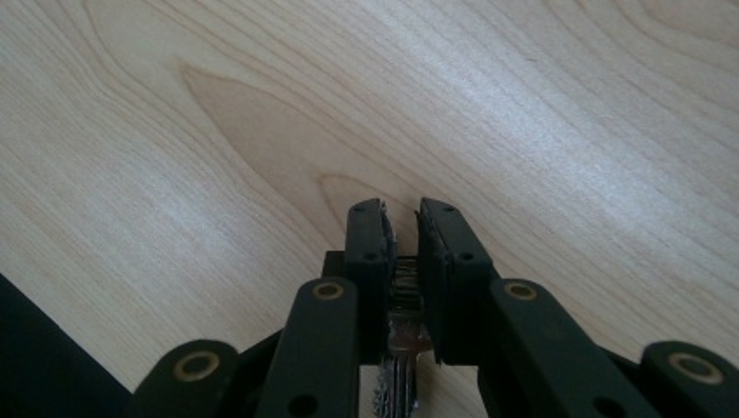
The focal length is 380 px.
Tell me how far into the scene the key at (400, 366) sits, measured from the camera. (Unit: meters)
0.093 metres
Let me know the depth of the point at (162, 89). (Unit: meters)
0.122 metres
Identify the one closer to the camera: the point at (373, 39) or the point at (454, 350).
The point at (454, 350)
